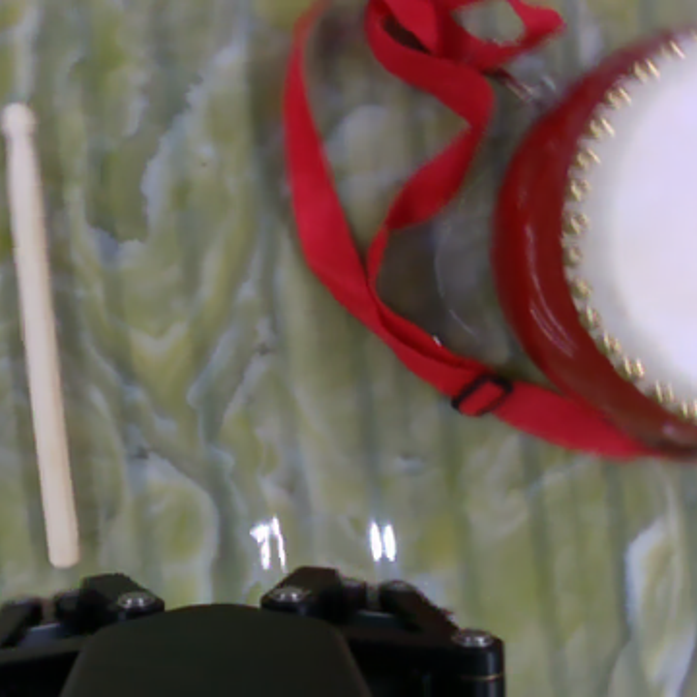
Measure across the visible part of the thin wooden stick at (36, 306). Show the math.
Real size ≈ 22.9 cm
Endpoints: (15, 104), (65, 567)
Size in the image = sqrt((65 - 15)^2 + (567 - 104)^2) = 466 px
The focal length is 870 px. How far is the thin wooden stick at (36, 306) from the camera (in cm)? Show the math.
Depth = focal length * real size / size in the image = 870 * 22.9 / 466 = 42.8 cm
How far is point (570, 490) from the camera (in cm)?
45.2
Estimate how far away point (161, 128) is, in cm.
43.9
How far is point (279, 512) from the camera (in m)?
0.45
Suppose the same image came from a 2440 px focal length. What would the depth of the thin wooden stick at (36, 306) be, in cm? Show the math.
Depth = focal length * real size / size in the image = 2440 * 22.9 / 466 = 119.9 cm
